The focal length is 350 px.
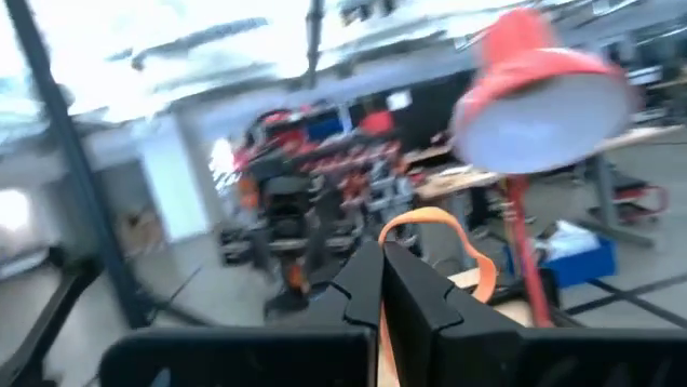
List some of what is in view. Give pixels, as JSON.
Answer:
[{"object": "orange rubber band", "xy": [435, 242]}]

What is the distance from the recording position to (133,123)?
4666mm

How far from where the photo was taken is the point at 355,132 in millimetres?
2360

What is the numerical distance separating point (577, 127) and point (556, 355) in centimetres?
30.5

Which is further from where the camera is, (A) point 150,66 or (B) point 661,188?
(A) point 150,66

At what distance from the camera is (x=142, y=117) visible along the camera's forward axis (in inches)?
182.90

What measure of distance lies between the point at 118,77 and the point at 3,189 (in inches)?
81.96

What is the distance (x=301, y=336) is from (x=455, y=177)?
266.6 centimetres

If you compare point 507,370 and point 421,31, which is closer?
point 507,370

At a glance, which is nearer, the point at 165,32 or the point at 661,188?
the point at 661,188

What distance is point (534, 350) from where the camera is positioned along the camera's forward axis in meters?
0.034

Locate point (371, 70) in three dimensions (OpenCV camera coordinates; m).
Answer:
(0.374, -1.661, 4.725)

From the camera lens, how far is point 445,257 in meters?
2.913

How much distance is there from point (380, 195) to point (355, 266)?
7.401 feet

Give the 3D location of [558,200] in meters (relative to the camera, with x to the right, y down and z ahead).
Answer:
(2.189, 0.071, 3.506)

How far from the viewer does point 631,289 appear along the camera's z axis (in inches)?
78.28

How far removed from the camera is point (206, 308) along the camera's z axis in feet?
10.341

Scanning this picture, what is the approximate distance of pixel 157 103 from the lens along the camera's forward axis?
451.0cm
